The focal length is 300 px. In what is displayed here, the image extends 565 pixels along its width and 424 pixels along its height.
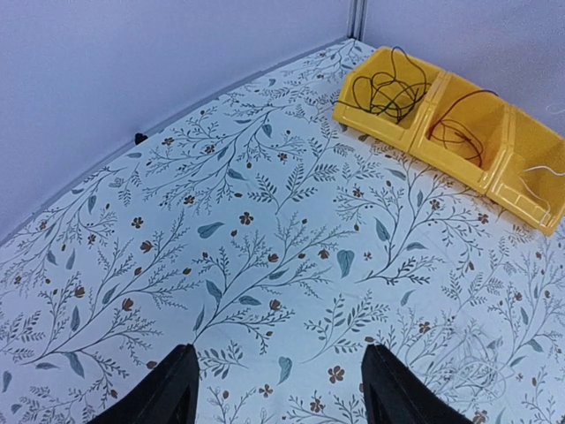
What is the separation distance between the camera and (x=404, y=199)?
1.195 feet

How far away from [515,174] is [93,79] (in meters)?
0.660

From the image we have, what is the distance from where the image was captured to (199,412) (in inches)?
9.23

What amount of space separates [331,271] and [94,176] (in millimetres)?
371

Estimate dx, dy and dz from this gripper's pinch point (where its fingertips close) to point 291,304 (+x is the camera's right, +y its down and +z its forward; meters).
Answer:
(0.012, 0.046, 0.203)

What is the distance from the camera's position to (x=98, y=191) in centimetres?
38.7

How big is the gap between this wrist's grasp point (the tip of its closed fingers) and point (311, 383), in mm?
196

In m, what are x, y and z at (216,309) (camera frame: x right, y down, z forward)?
(-0.065, 0.105, 0.294)

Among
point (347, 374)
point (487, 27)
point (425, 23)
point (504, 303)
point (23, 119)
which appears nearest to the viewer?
point (347, 374)

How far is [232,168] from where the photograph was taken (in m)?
0.400

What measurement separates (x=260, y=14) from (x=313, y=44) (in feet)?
0.596

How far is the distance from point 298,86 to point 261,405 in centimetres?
48.4

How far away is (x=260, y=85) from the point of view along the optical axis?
511 mm

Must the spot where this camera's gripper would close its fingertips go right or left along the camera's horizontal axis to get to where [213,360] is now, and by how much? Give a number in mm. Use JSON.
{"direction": "left", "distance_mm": 65}

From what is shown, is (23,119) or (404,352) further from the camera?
(23,119)

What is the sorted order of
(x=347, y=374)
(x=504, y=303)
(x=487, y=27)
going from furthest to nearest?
(x=487, y=27), (x=504, y=303), (x=347, y=374)

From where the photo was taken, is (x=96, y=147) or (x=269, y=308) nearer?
(x=269, y=308)

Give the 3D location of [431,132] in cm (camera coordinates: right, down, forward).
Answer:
(24.0, -12.0, 42.6)

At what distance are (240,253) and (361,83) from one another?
30.4 cm

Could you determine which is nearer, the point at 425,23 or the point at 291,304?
the point at 291,304

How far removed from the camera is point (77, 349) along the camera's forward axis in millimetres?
263

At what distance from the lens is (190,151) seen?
42.1 cm

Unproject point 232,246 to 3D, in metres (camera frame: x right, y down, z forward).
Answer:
(-0.053, 0.044, 0.335)

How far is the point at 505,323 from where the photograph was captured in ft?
0.864

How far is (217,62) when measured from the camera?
0.485 metres

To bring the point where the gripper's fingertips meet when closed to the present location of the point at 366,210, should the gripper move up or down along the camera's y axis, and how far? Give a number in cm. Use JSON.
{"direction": "up", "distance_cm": 4.9}

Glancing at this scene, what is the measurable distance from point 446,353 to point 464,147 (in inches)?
12.51
